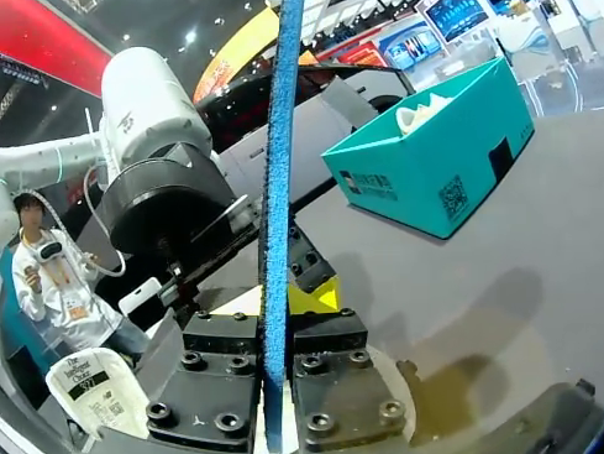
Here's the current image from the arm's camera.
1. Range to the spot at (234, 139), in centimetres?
250.3 cm
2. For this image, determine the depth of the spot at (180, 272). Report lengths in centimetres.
19.3 cm
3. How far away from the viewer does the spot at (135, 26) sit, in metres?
3.260 m
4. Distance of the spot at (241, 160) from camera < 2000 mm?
no
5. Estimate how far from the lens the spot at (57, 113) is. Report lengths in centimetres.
344.1 cm
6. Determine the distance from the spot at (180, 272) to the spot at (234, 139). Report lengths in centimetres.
255.9 cm
